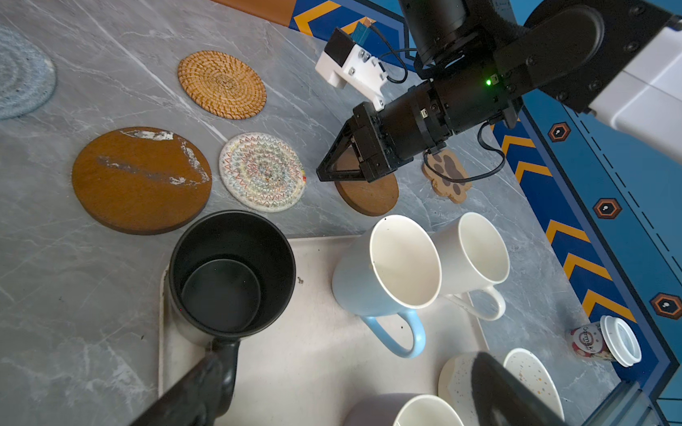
Depth reading at pixel column 195, row 111 in inches? Reply in plain English.
=> From the viewpoint of this photo, pixel column 195, row 111 is 13.2 in away.
How far is pixel column 126, row 315 to pixel column 615, row 405 in inches? Reply in plain English.
=> The distance of pixel column 126, row 315 from pixel column 615, row 405 is about 29.4 in.
I need to know if pixel column 237, row 41 is closer than 7 in to the camera.
=> No.
Would pixel column 126, row 315 be farther from the viewpoint than pixel column 615, row 405?
=> No.
Would you say pixel column 501, row 377 sits under 1.4 in away from the camera?
=> No.
How far off is pixel column 501, row 377 from pixel column 195, row 111 in inches? Reply in plain English.
=> A string stretched from pixel column 195, row 111 to pixel column 501, row 377 would measure 14.8 in.
